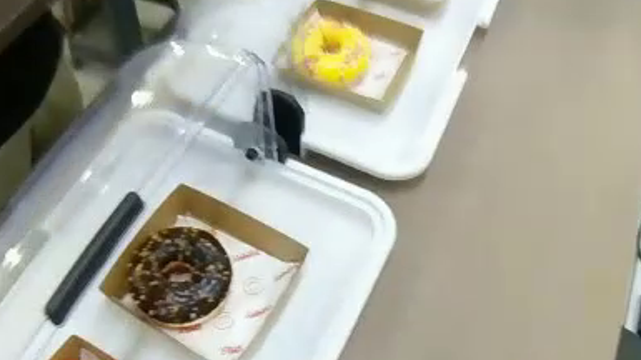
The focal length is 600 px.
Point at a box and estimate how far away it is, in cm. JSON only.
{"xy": [222, 339], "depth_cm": 50.6}
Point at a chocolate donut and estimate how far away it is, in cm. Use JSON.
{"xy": [182, 265], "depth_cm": 52.5}
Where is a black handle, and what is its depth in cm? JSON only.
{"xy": [94, 255], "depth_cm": 33.6}
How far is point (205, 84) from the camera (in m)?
0.421
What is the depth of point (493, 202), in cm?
59.6
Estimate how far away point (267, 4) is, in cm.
47.7
